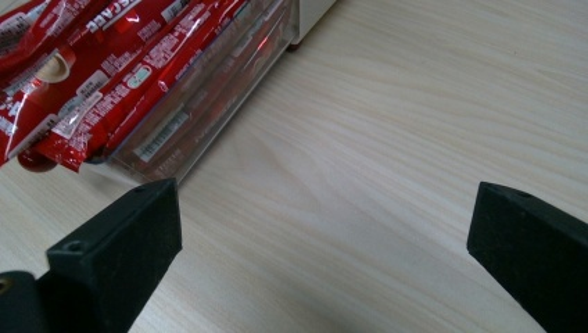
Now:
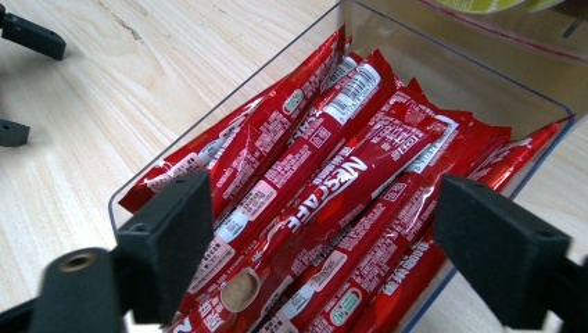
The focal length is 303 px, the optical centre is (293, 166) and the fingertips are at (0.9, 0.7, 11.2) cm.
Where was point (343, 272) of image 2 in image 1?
[137, 57]
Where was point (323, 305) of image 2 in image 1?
[122, 78]
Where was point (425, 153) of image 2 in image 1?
out of view
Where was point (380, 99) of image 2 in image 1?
out of view
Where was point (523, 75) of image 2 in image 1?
out of view
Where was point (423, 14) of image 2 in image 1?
out of view
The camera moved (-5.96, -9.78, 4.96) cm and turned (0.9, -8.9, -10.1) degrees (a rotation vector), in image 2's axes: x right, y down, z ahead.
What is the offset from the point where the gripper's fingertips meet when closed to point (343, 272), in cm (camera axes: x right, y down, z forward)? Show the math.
In image 1: (137, 57)
Lens distortion: small
Corrected for the turn = (137, 57) rotated by (-0.9, 8.9, 10.1) degrees = (212, 49)
Shift in y = 49 − 272 = -223 px
Pixels from centre = 49 − 166 = -117 px
Depth = (focal length × move down − pixels from centre × move ahead) ÷ shift = (303 × (-9.78) − (-117) × 4.96) ÷ (-223) = (-2963.34 − (-580.32)) ÷ (-223) = -2383.02 ÷ (-223) = 10.7 cm
Right of the camera = (x − centre x) × depth ÷ focal length = (343 − 293) × 10.7 ÷ 303 = 1.8 cm
Down from the camera = (y − centre y) × depth ÷ focal length = (272 − 166) × 10.7 ÷ 303 = 3.7 cm
Offset = (right, down, depth) − fingertips = (1.8, 3.7, 10.7) − (0.9, 0.7, 11.2) = (0.9, 3.0, -0.5) cm
Between the fingers? no
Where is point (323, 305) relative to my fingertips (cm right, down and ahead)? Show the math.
In image 1: (122, 78)
Lens distortion: small
Corrected for the turn = (122, 78) rotated by (-0.9, 8.9, 10.1) degrees = (196, 66)
Shift in y = 66 − 305 = -239 px
Pixels from centre = 66 − 166 = -100 px
Depth = (focal length × move down − pixels from centre × move ahead) ÷ shift = (303 × (-9.78) − (-100) × 4.96) ÷ (-239) = (-2963.34 − (-496)) ÷ (-239) = -2467.34 ÷ (-239) = 10.3 cm
Right of the camera = (x − centre x) × depth ÷ focal length = (323 − 293) × 10.3 ÷ 303 = 1.0 cm
Down from the camera = (y − centre y) × depth ÷ focal length = (305 − 166) × 10.3 ÷ 303 = 4.7 cm
Offset = (right, down, depth) − fingertips = (1.0, 4.7, 10.3) − (0.9, 0.7, 11.2) = (0.1, 4.0, -0.9) cm
Between the fingers? no
